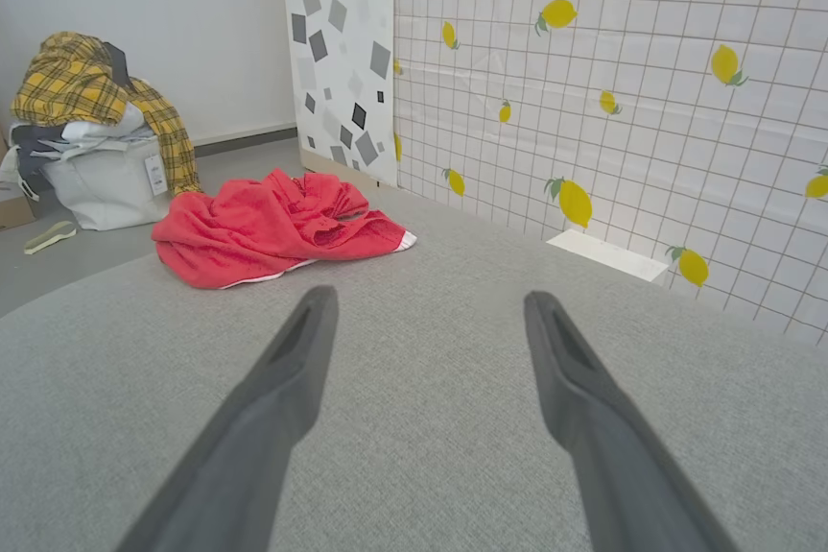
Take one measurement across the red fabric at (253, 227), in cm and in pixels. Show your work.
Actual size ≈ 22.7 cm
Edge pixels: (158, 247), (367, 204)
Size in pixels = √((367 − 158)² + (247 − 204)²) = 213 px
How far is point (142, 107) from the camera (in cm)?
135.0
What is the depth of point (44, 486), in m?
0.273
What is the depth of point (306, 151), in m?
1.764
